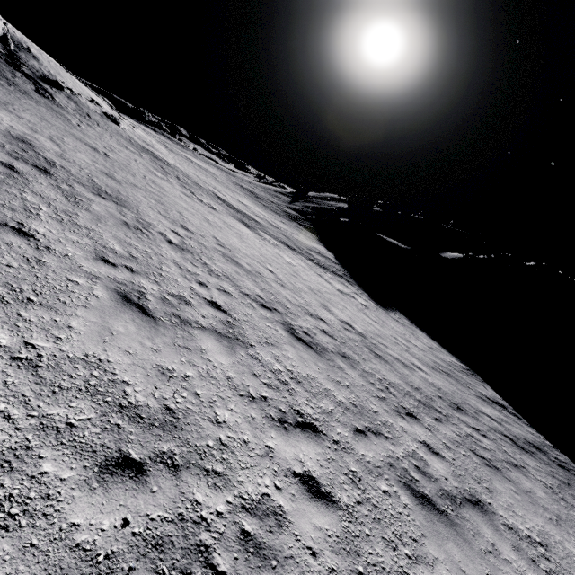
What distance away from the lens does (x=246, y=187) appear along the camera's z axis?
1852 inches

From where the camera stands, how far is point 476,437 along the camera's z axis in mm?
8688

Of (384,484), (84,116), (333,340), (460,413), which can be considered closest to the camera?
(384,484)

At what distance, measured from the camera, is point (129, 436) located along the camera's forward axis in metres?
2.99

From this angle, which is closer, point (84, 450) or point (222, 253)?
point (84, 450)

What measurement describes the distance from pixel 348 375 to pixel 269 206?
34943 millimetres

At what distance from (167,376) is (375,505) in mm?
3454

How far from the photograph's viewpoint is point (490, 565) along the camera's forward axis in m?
4.36

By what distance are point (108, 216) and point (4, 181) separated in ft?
6.55

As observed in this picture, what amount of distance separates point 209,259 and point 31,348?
619 centimetres

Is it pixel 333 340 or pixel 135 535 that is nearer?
pixel 135 535

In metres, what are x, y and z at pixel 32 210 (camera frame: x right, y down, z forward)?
(-5.02, -1.51, 5.67)

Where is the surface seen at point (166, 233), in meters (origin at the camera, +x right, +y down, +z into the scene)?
(-3.77, -1.70, 8.98)

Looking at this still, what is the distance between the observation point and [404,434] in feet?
21.1

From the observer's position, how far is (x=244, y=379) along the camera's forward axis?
4.89 meters

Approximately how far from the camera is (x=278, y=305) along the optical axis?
9164 millimetres

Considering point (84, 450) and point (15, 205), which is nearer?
point (84, 450)

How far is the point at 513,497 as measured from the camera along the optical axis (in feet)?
22.0

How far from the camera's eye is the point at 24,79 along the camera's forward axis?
17.0m

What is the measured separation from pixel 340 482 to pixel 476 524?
3.07m

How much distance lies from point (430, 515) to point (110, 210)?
9.81 metres

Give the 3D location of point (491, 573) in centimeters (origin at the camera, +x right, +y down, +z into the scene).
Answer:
(301, 421, 423)

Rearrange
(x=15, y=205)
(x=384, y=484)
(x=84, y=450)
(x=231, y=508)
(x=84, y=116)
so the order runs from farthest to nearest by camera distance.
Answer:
(x=84, y=116) → (x=15, y=205) → (x=384, y=484) → (x=231, y=508) → (x=84, y=450)
